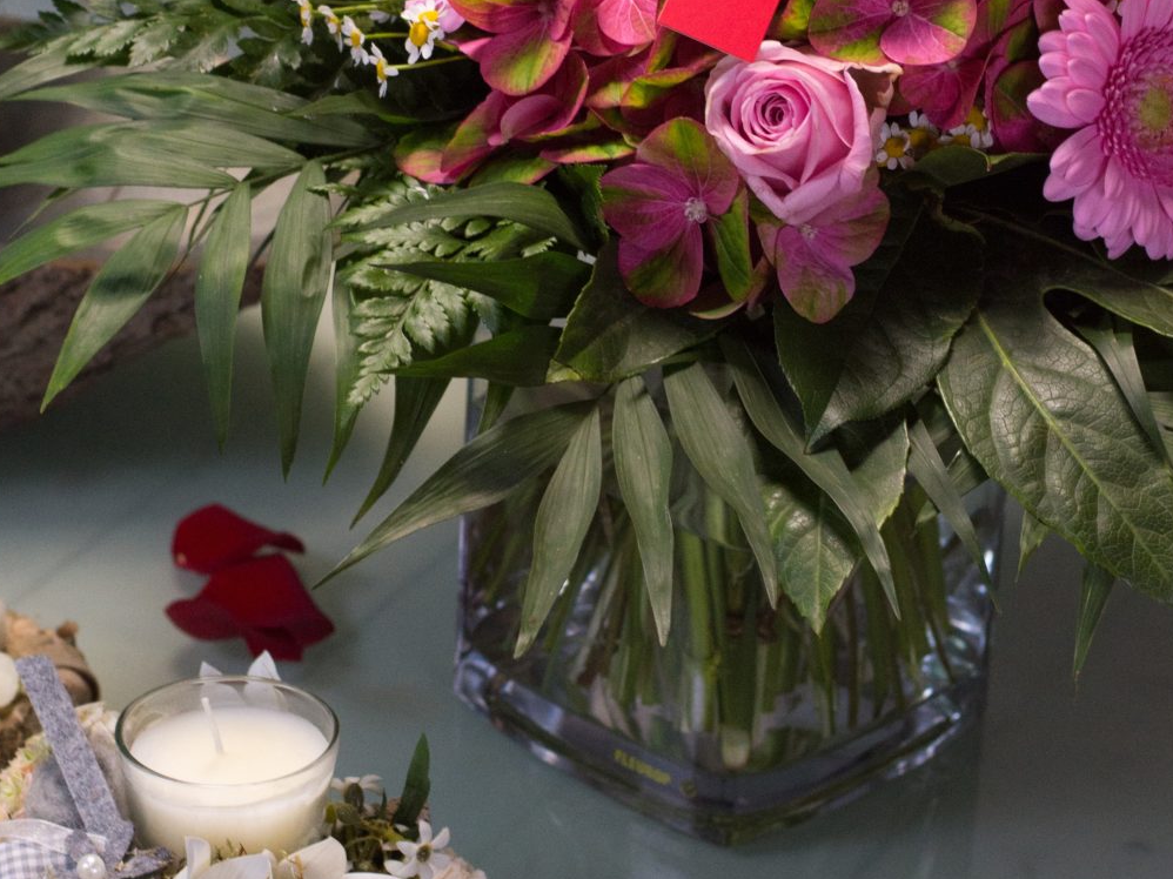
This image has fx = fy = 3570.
(1) In terms of distance from the camera, does the spot at (1034, 722) exceed the white candle in glass holder seen at (227, 764)?
Solution: Yes
(2) From where this photo was taken, how far away is the glass vase?
Solution: Looks like 96.5 centimeters.
(3) I want to know how far the glass vase seen at (725, 663) is from the white candle in glass holder seen at (227, 764).
Solution: ~15.2 centimeters
(4) Is the spot at (668, 102) in excess of 200 centimeters from the lens?
Solution: No
(5) How far away does the spot at (616, 592) sit from the point where this was shot?
Solution: It's 98.4 centimeters away.
